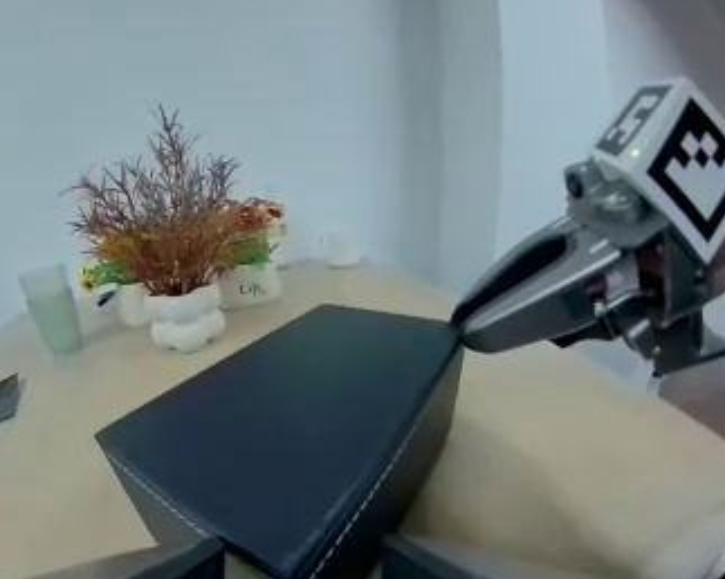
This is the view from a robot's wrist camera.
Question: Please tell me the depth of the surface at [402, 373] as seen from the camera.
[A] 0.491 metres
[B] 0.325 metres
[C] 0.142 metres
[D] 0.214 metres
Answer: C

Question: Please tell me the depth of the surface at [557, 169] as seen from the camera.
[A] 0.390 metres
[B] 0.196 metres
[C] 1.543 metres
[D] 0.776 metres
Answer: D

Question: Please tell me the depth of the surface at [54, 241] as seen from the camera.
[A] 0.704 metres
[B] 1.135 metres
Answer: A

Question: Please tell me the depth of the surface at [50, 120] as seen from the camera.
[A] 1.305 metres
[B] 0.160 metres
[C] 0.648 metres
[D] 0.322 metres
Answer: C

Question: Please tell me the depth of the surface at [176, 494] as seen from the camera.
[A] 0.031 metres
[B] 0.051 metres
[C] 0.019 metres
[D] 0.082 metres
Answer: D

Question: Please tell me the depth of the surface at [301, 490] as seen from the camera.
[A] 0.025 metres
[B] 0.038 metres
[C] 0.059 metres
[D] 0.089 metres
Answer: D

